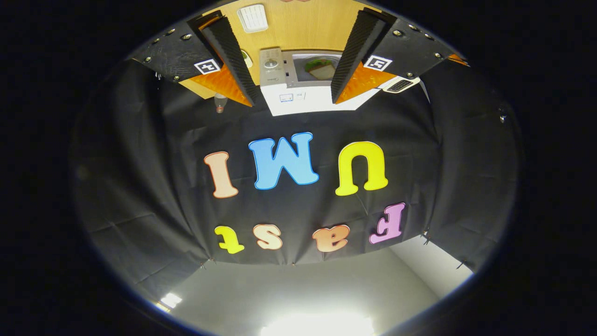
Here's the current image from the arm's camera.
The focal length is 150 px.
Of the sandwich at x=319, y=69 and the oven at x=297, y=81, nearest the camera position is the oven.
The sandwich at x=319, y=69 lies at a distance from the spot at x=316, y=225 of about 882 millimeters.
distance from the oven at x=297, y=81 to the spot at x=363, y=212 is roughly 803 millimeters
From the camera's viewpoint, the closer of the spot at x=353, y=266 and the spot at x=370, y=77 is the spot at x=370, y=77.
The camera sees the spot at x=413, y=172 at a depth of 713 millimeters.
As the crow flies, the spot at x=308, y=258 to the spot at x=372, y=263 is 1561 millimeters.
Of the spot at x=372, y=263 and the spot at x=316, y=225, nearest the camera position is the spot at x=316, y=225.
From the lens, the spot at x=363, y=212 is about 759 millimeters away.
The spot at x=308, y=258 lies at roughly 816 millimeters from the camera.
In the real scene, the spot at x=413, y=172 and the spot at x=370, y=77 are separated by 927 millimeters, point to point.
